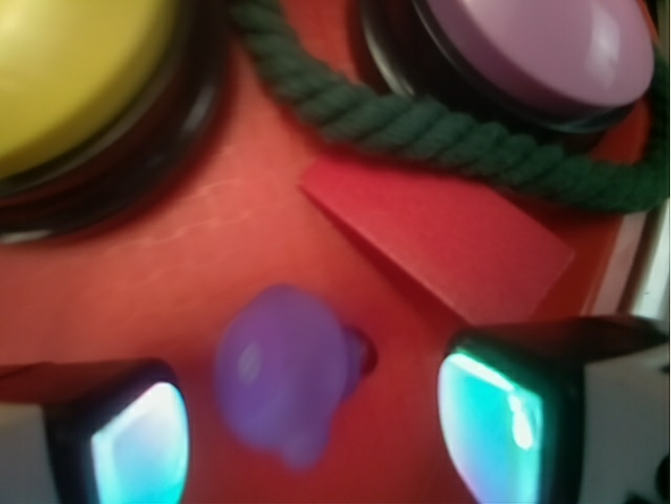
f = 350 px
The z-distance from the camera to the red wedge block seen at (446, 236) is 3.0 inches.
The estimated distance from the toy seen at (286, 373) to the pink-domed button seen at (534, 48) is 3.1 inches.
The camera depth at the toy seen at (286, 373) is 2.5 inches.
The range from the camera to the pink-domed button seen at (534, 48) is 2.5 inches.
Along the camera's viewing axis, the point at (167, 322) is 3.3 inches out.
The 3D distance between the point at (563, 263) and the red wedge block seen at (446, 236) comes to 1.0 inches.
The Euclidean distance from the point at (584, 17) to the point at (215, 328) measures 4.3 inches.
The camera depth at the point at (669, 261) is 3.3 inches.
